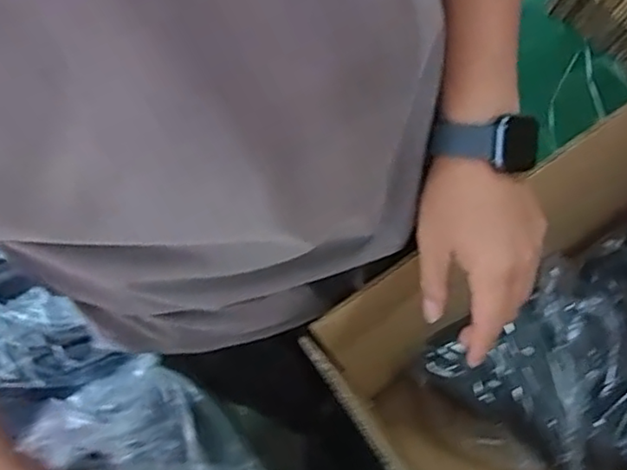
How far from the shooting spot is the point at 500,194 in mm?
419

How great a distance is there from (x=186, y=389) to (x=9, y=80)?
21.72 inches

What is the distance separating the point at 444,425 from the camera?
751 mm

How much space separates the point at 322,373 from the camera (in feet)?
1.747

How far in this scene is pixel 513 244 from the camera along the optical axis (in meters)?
0.416

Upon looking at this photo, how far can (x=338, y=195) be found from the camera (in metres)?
0.362

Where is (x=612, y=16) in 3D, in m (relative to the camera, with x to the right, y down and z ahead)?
(0.734, -0.535, 1.464)

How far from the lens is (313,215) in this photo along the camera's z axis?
1.210 feet

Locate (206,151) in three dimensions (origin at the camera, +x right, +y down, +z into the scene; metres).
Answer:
(-0.043, -0.035, 0.291)

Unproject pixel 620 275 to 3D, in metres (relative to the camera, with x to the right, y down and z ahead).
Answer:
(0.392, 0.051, 0.737)

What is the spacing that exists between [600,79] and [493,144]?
138.1 cm

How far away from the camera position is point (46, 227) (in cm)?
31.4

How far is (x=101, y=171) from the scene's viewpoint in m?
0.286

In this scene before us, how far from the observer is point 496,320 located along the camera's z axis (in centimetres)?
42.2

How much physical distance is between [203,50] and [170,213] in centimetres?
9.9
